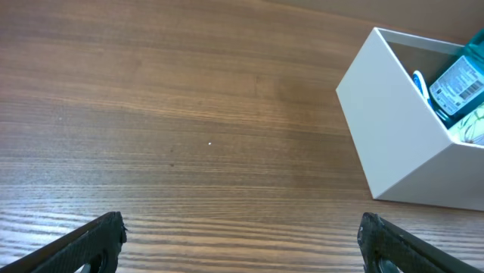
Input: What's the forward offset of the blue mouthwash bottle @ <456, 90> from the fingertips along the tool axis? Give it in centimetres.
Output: 23.8 centimetres
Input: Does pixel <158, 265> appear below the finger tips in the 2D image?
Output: yes
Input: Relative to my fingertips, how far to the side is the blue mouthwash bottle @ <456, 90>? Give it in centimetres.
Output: right: 27.6 centimetres
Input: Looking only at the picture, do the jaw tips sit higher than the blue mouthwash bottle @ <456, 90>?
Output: no
